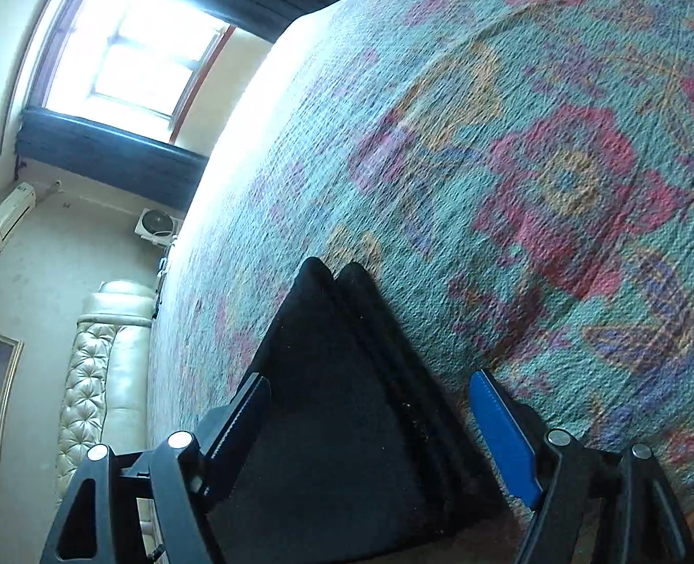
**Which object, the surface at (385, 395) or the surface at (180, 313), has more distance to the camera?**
surface at (180, 313)

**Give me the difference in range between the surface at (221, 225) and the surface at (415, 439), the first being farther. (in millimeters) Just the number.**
394

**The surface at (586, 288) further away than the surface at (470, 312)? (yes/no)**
no

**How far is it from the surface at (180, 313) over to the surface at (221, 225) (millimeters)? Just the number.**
324

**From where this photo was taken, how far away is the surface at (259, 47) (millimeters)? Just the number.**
2115

